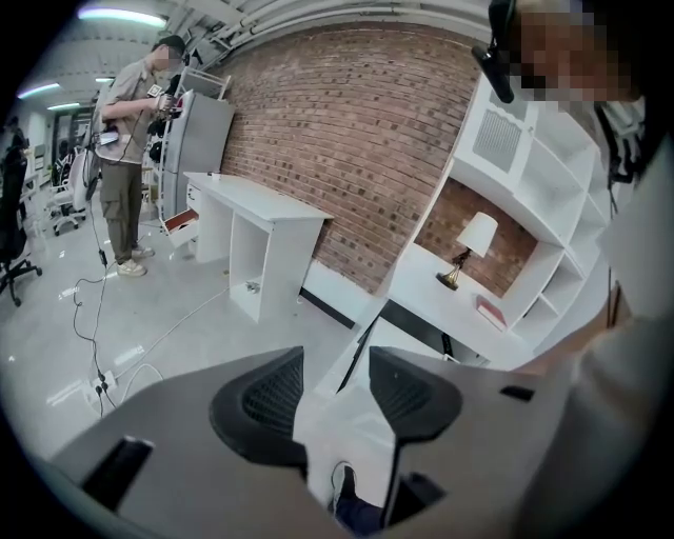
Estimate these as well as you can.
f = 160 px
- range to the point at [343, 319]: 127.5 cm
- 3D distance between the point at [212, 314] and the point at [343, 319]: 97.9 cm
- the point at [448, 172] to the point at [255, 266] dist: 129.3 cm
- further back: the point at [274, 146] or the point at [448, 172]: the point at [274, 146]
- 3D distance between the point at [274, 146] and the point at [241, 311]: 135.7 cm
